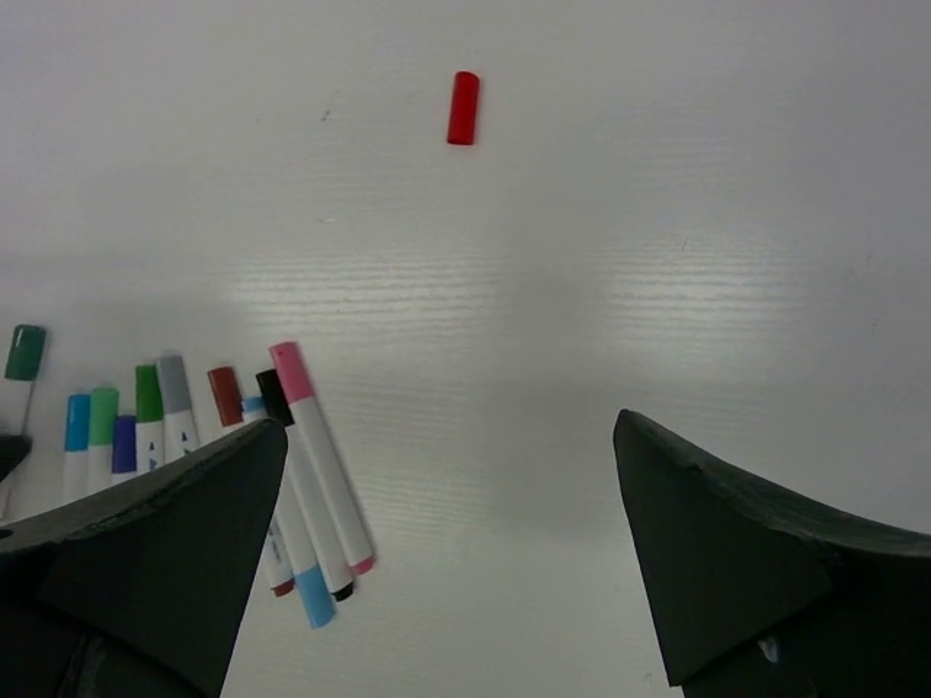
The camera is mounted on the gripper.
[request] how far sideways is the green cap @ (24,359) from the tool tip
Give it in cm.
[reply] 24.1 centimeters to the left
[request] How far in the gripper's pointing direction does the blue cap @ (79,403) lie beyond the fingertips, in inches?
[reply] 3.9 inches
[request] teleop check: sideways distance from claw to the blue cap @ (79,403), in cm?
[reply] 20.7 centimeters to the left
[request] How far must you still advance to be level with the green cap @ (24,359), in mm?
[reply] 120 millimeters
